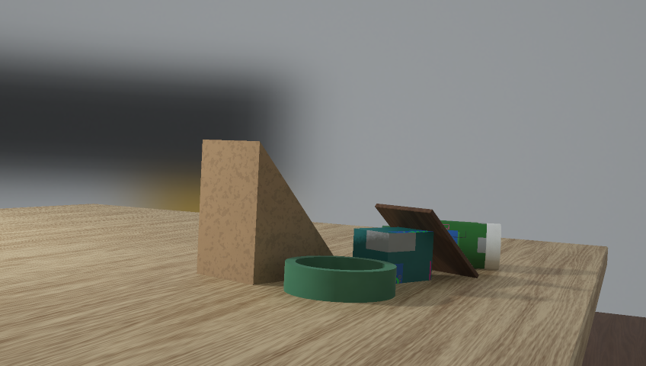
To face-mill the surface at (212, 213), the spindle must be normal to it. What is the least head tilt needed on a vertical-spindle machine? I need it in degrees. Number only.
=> 90
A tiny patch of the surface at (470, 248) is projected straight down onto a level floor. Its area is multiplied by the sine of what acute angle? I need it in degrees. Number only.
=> 4
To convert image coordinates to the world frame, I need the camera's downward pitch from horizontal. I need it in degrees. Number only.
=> 2
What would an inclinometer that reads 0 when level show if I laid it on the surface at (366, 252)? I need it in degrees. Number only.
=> 90
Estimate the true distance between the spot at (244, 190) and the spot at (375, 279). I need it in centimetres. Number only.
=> 14.1
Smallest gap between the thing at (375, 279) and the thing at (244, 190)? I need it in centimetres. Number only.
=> 1.8
